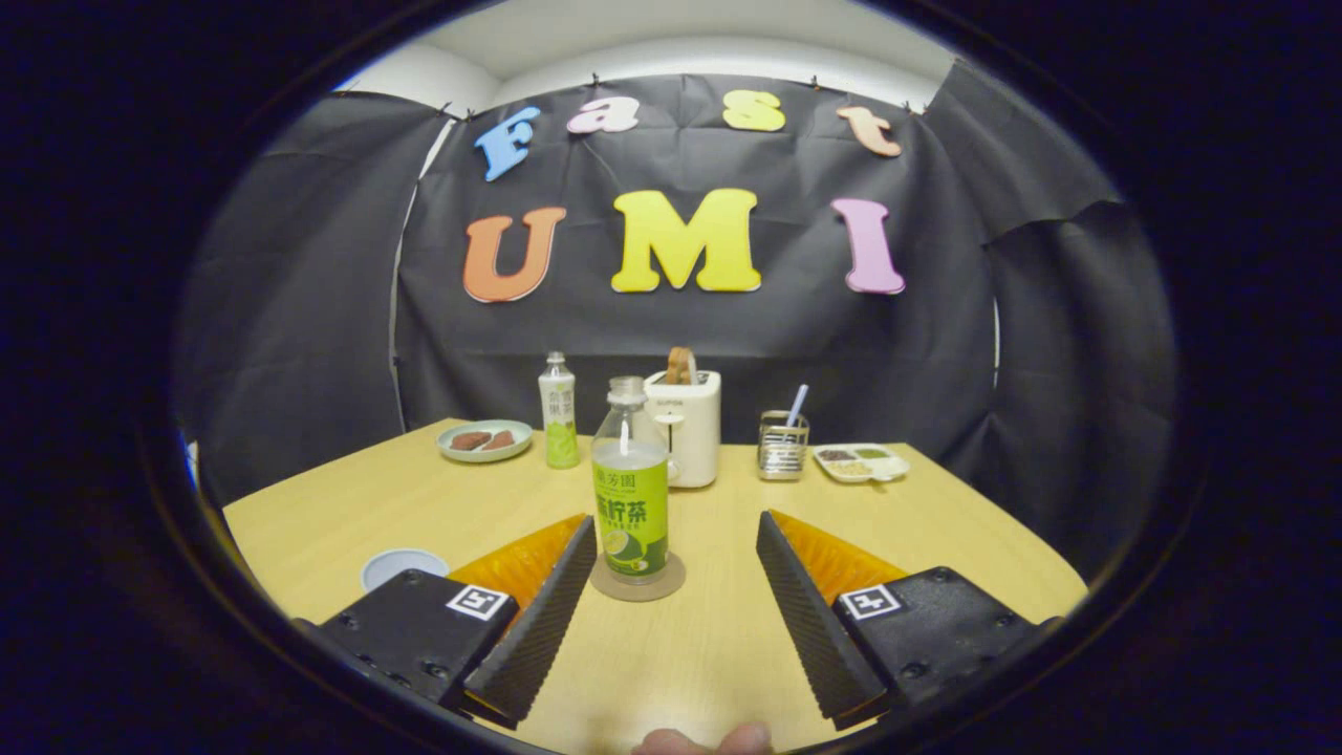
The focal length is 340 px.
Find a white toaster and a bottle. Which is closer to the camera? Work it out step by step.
White toaster: at (683, 407), depth ≈ 47.3 cm
Bottle: at (631, 454), depth ≈ 25.1 cm
Compare the depths: 25.1 < 47.3
Closer to the camera: bottle
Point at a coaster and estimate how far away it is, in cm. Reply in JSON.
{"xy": [622, 590], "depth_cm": 24.7}
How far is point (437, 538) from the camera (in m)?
0.27
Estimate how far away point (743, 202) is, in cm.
68.2
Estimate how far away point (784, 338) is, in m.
0.71
